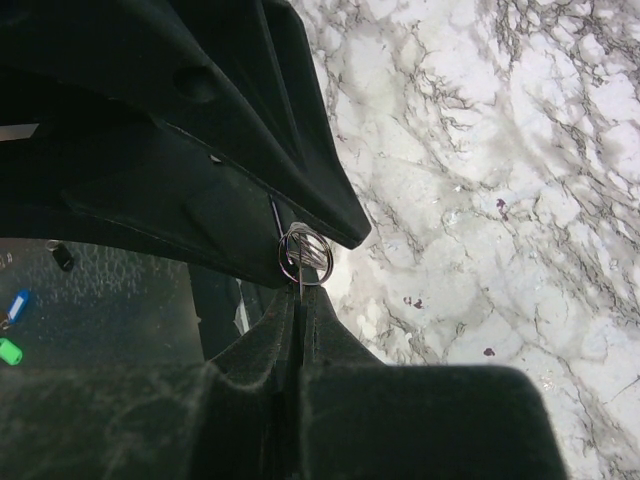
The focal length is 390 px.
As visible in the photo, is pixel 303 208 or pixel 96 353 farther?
pixel 96 353

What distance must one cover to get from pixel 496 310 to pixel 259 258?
1.022ft

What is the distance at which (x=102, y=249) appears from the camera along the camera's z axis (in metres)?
0.538

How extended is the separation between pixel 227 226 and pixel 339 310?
30.1 cm

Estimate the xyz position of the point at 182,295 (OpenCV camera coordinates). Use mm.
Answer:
(-173, 65, 481)

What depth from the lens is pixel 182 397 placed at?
3.1 cm

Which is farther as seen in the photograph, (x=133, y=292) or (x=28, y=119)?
(x=133, y=292)

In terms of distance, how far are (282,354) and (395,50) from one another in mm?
505

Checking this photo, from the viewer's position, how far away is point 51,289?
1.784 ft

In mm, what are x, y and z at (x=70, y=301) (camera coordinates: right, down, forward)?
(-344, 80, 528)

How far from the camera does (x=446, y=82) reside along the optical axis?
46.4 centimetres

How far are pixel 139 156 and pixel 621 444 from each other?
415mm

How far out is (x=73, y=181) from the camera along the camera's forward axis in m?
0.100

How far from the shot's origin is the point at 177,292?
0.484 metres

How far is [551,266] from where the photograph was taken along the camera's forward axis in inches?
14.80

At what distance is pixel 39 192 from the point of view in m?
0.093

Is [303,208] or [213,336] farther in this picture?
[213,336]
